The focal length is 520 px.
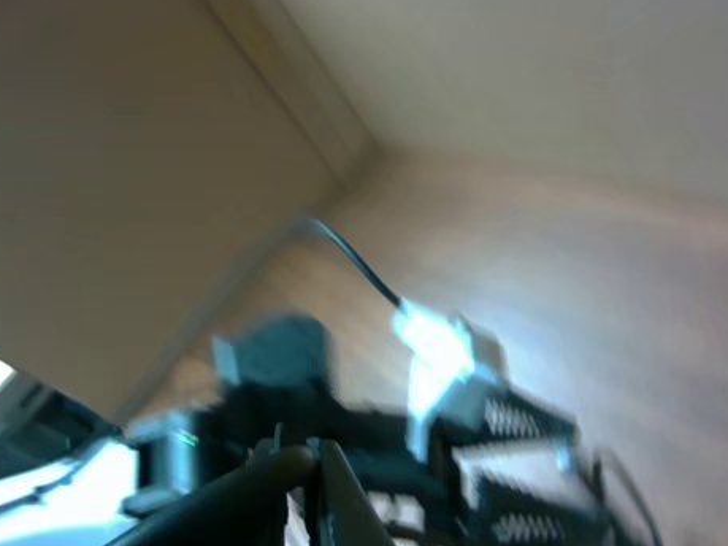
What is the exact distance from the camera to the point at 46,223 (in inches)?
31.26

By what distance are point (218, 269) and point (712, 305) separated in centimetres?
77.3

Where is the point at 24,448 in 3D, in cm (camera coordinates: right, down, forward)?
(-144.9, 75.1, 202.1)

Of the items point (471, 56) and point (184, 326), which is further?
point (184, 326)

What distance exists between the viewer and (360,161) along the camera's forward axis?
1056mm

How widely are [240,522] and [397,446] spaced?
10.51 inches

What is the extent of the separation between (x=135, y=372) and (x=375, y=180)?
1.959 ft

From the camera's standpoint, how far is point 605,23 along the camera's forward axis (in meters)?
0.527

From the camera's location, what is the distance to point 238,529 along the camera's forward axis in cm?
6.1

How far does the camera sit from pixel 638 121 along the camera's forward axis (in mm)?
606

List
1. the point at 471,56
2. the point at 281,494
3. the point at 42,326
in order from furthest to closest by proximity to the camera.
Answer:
the point at 42,326, the point at 471,56, the point at 281,494

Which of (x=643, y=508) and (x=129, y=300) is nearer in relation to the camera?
(x=643, y=508)

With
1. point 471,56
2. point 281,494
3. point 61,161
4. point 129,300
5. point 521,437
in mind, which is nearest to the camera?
point 281,494

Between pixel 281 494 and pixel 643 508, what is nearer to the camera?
pixel 281 494

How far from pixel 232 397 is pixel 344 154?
0.849 meters

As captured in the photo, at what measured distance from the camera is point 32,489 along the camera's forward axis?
0.293m

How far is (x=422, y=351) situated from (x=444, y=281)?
18.47 inches

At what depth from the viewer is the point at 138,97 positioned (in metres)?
0.817

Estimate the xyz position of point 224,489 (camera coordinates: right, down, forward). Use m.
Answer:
(-0.019, 0.030, 0.068)

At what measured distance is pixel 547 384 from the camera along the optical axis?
0.600 m

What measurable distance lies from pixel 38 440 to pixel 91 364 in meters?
1.538

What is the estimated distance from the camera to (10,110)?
719mm

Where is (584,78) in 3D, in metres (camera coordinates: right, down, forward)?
(0.243, -0.217, 0.604)
